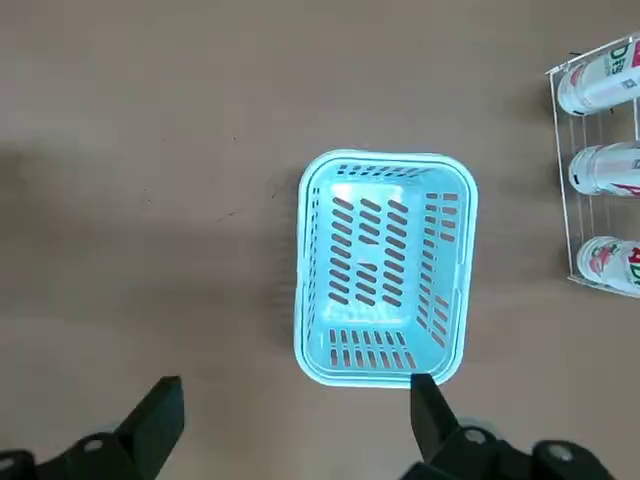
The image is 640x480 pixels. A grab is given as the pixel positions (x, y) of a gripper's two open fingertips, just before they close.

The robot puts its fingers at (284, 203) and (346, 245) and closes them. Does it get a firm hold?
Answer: Yes

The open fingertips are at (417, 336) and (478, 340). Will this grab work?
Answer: No

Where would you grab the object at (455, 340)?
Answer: [[289, 251], [341, 257]]

